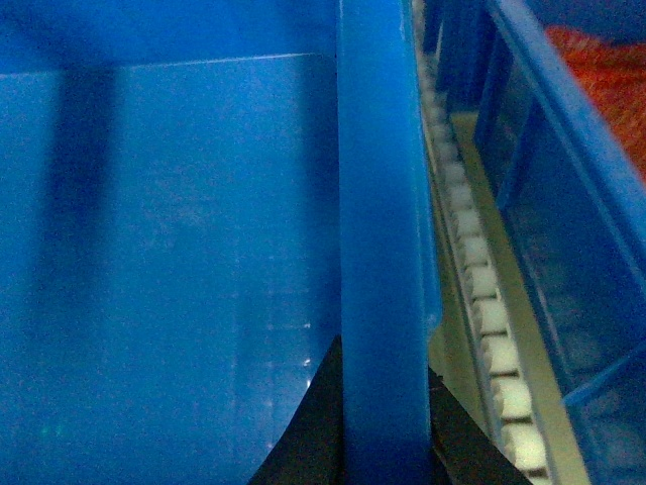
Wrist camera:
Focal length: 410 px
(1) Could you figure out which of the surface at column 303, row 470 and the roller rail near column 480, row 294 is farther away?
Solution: It's the roller rail near column 480, row 294.
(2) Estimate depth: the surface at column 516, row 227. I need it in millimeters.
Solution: It's 376 mm away.
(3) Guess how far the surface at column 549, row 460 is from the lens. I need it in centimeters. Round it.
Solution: Roughly 29 cm.
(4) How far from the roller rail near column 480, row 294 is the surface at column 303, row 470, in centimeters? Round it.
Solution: Best guess: 34 cm.
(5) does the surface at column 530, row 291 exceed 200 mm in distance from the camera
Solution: Yes
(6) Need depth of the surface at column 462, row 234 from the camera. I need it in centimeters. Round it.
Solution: Approximately 40 cm.
